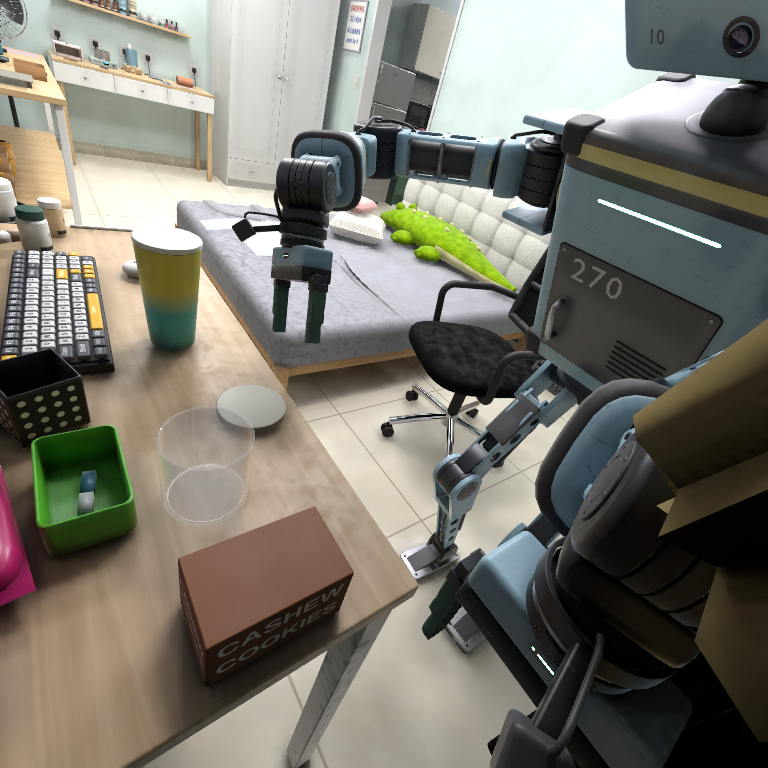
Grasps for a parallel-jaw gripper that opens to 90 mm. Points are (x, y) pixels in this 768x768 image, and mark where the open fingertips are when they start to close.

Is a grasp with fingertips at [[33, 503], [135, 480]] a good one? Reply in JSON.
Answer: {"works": true}

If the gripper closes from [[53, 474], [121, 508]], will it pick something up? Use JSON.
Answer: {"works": false, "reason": "too_narrow"}

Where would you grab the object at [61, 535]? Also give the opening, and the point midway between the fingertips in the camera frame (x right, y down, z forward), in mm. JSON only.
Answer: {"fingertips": [[34, 520], [134, 482]], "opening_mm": 90, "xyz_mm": [-317, 125, 433]}

